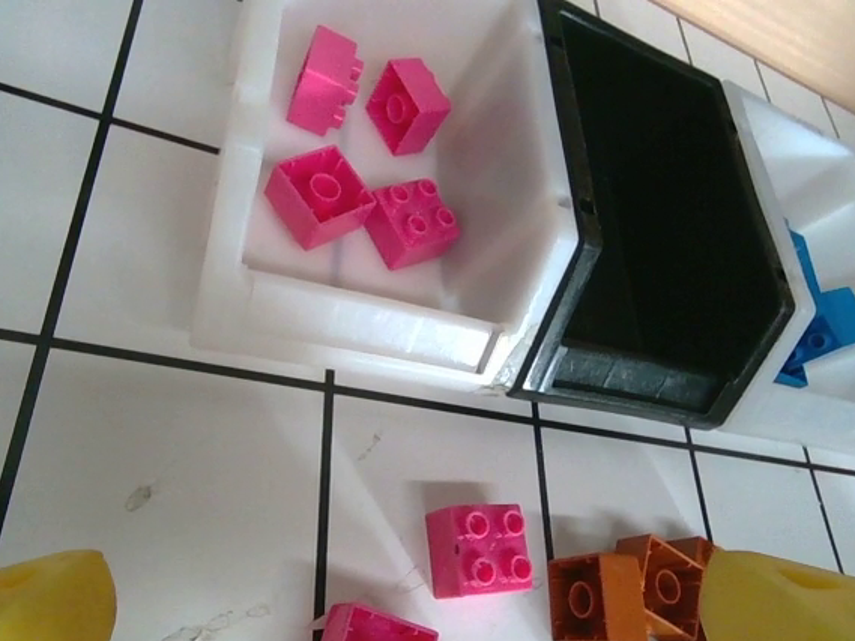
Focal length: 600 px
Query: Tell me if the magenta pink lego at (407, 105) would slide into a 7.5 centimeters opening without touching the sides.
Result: yes
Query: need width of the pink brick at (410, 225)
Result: 3.8 centimeters
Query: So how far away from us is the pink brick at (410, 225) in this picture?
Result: 25.0 centimeters
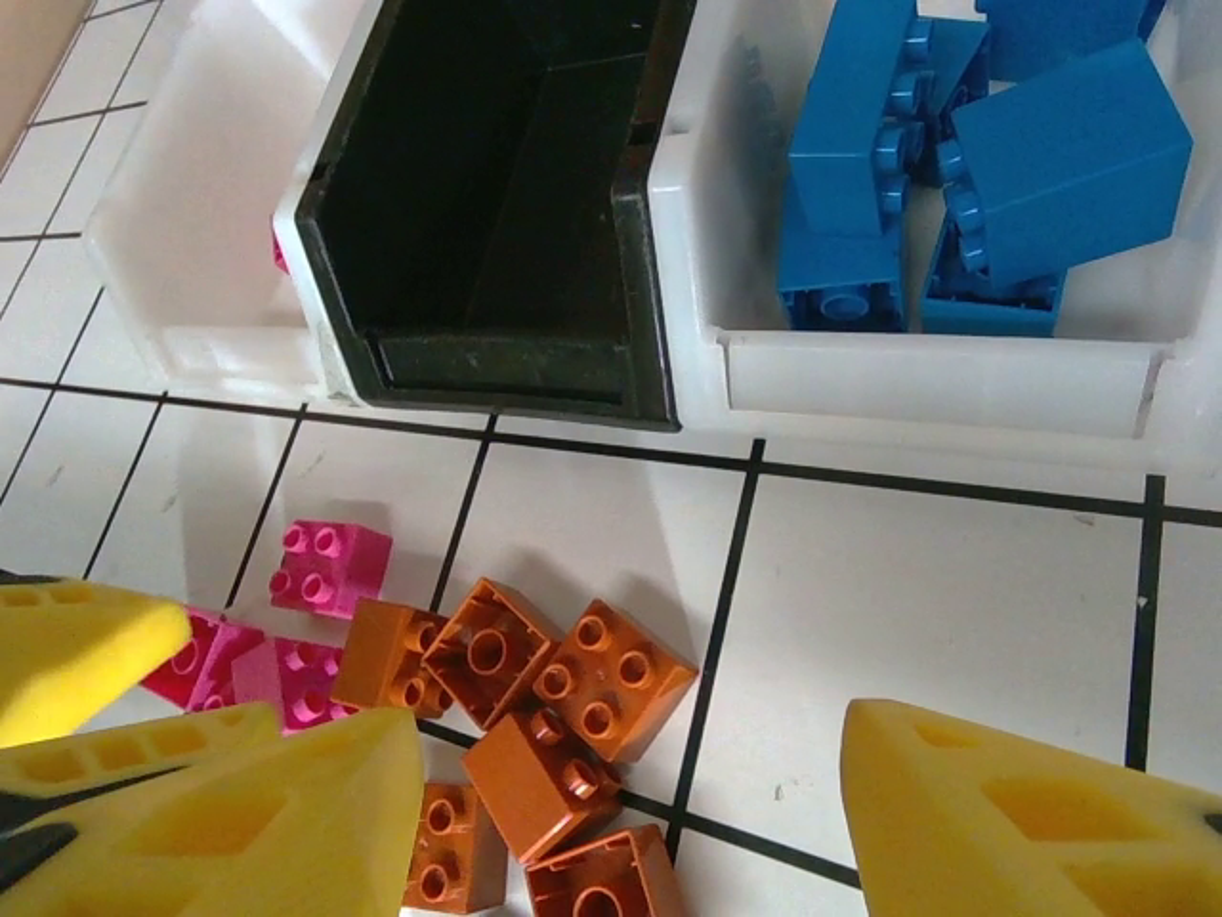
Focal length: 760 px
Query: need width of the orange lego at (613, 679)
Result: 3.5 centimeters
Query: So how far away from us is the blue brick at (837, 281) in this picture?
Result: 19.4 centimeters
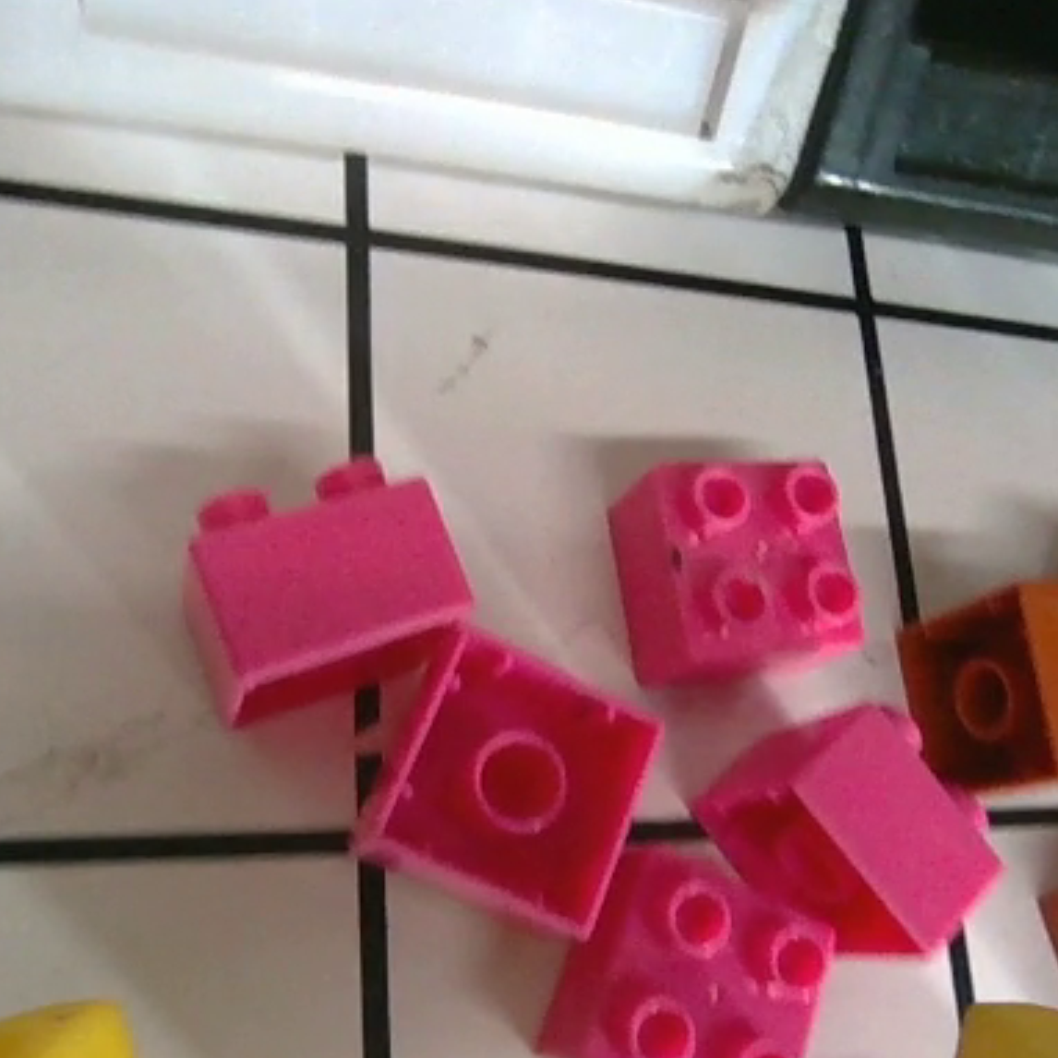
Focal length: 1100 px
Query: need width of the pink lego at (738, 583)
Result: 3.5 centimeters
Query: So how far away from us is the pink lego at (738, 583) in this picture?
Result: 16.3 centimeters
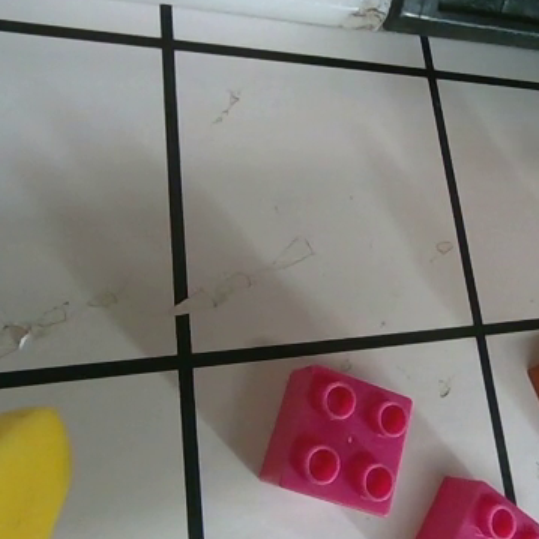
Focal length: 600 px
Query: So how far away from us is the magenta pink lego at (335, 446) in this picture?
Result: 15.3 centimeters
